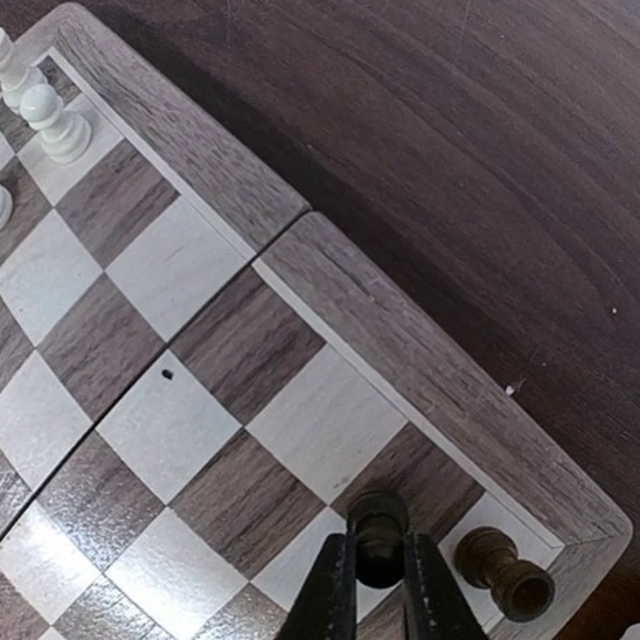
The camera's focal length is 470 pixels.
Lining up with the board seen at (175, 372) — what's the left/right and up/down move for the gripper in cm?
5.2 cm left / 2.7 cm up

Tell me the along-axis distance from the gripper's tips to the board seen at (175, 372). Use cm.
3.3 cm

